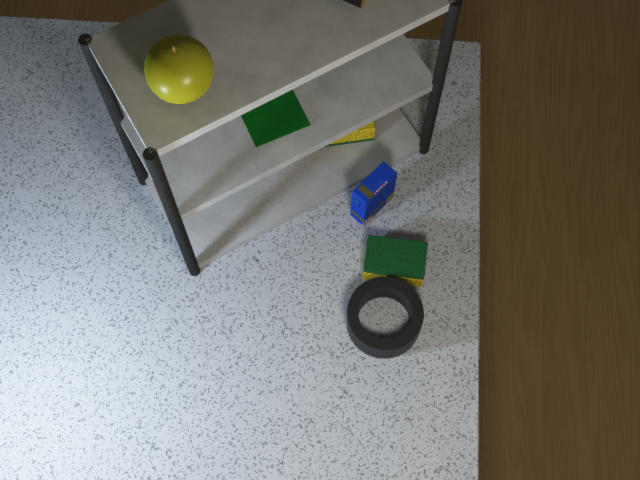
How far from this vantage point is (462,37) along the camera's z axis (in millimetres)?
2475

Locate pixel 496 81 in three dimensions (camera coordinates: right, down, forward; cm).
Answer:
(45.2, -40.6, 242.7)

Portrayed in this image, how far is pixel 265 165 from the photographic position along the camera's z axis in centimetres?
123.8

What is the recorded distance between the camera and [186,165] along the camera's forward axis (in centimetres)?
123.9

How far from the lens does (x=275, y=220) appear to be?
1411 mm

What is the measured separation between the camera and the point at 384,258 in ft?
4.471

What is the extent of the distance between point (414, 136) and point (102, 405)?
0.611 m

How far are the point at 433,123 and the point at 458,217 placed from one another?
151 mm

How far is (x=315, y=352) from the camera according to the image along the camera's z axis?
1352 mm

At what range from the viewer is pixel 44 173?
1457mm

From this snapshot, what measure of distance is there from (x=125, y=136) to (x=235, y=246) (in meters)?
0.231

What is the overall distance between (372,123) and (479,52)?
0.800ft

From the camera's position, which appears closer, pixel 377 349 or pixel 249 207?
pixel 377 349

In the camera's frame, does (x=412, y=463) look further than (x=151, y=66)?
Yes

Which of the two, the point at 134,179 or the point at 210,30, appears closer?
the point at 210,30

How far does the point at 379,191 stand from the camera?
4.443 feet

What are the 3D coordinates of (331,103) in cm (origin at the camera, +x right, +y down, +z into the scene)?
(1.5, -18.3, 127.2)

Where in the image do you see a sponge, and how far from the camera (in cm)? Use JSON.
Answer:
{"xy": [395, 259], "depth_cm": 136.2}

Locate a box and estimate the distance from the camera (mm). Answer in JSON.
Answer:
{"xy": [373, 193], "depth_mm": 1348}
